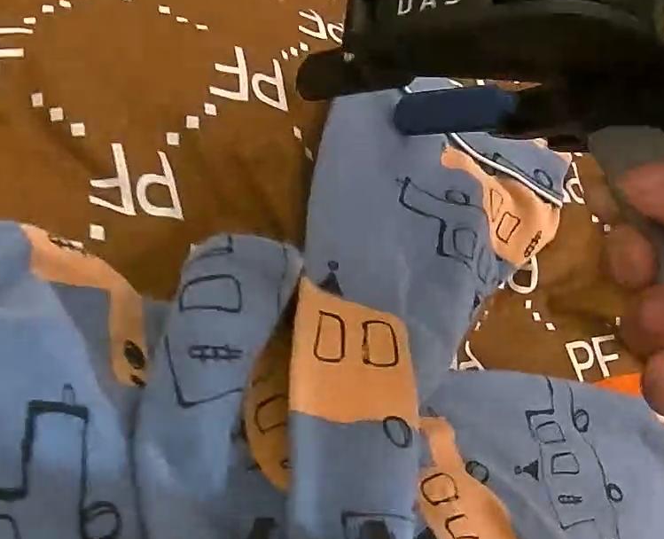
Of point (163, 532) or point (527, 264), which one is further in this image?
point (527, 264)

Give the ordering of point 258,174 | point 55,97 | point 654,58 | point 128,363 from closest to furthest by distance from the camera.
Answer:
1. point 654,58
2. point 128,363
3. point 55,97
4. point 258,174

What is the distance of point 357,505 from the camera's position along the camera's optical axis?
161 mm

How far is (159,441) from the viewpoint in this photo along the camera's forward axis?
0.494 ft

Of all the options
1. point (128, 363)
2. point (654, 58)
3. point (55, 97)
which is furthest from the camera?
point (55, 97)

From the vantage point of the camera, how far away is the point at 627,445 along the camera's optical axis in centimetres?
28.9

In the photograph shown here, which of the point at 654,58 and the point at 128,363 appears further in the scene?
the point at 128,363

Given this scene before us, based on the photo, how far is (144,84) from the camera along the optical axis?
0.708 ft

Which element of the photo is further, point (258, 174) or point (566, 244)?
point (566, 244)

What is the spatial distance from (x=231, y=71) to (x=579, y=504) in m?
0.222

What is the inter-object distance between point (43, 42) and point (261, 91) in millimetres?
82

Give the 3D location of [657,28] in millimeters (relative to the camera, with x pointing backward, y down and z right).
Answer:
(-128, -57, 72)

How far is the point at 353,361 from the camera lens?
18.9 centimetres

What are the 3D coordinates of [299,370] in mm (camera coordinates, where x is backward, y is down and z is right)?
(-176, 27, -9)

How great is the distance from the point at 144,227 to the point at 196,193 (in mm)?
25

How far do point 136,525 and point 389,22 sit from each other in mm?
144

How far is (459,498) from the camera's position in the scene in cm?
21.5

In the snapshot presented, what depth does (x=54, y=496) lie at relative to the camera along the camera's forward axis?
13.2 centimetres

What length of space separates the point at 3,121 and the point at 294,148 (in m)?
0.106

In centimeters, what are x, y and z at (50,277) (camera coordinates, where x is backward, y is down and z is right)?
(-15.6, 0.0, -7.1)

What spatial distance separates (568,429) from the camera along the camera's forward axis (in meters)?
0.277

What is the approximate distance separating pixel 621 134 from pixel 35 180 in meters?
0.163

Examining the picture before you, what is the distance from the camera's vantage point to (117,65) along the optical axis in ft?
0.703
